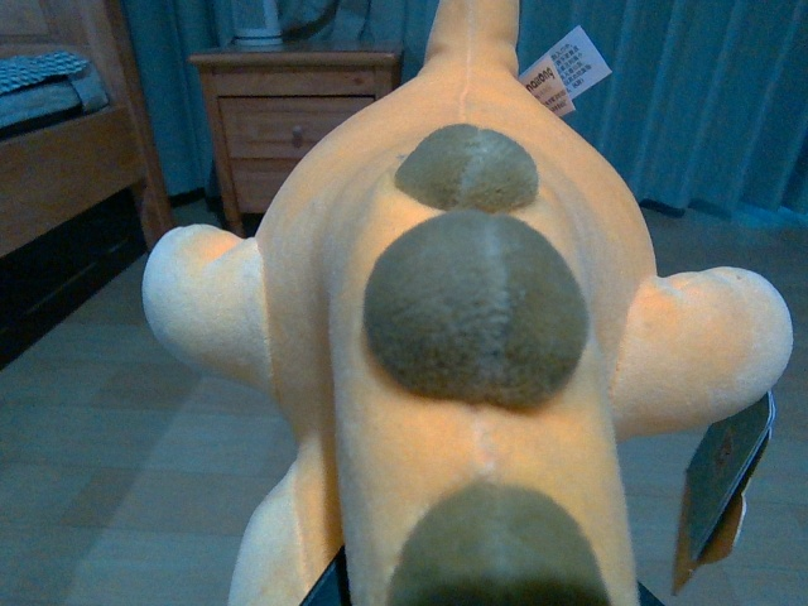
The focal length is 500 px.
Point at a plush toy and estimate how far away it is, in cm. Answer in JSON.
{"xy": [456, 318], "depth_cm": 5.4}
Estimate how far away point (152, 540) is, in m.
0.67
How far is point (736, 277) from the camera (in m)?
0.12
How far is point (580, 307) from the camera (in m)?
0.06
